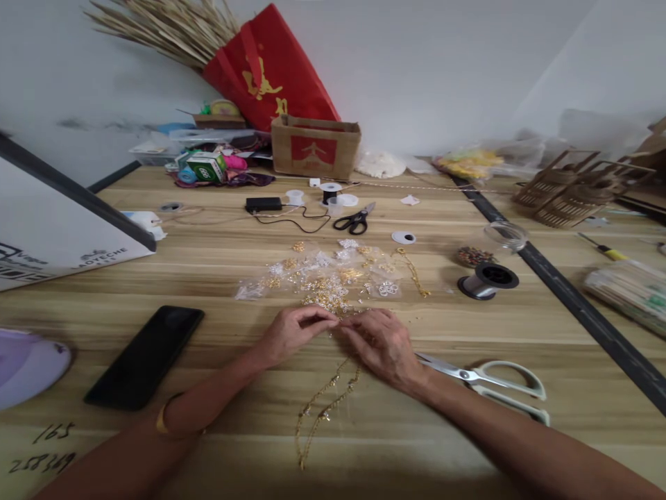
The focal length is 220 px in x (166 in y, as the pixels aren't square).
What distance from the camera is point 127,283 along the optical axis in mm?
396

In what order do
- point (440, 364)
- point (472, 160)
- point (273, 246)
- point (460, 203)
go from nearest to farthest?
point (440, 364), point (273, 246), point (460, 203), point (472, 160)

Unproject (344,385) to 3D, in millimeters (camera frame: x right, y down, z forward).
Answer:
(16, 243, 285)

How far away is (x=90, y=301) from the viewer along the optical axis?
1.191ft

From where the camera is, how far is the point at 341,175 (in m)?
0.731

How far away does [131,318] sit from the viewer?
0.341 metres

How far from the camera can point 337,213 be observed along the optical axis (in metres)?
0.595

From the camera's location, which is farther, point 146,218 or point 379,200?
point 379,200

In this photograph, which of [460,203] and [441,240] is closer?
[441,240]

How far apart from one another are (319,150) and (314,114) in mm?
202

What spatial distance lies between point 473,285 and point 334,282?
0.264 m

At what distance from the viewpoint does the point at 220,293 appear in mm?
383

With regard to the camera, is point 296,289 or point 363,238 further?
point 363,238

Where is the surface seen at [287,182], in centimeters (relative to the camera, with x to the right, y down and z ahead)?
(-15.3, -29.6, 71.6)

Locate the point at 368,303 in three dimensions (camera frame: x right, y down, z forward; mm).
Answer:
(63, 127, 386)

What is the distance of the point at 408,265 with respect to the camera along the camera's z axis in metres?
0.461

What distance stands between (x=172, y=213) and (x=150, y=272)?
0.827ft

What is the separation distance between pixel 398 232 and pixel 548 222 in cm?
42.6

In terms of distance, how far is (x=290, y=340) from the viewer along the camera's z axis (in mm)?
267

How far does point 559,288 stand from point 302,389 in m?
0.535

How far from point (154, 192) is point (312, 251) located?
1.878ft

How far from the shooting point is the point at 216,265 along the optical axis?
1.425 ft

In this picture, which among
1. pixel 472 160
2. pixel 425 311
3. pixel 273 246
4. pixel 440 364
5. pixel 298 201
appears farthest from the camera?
pixel 472 160
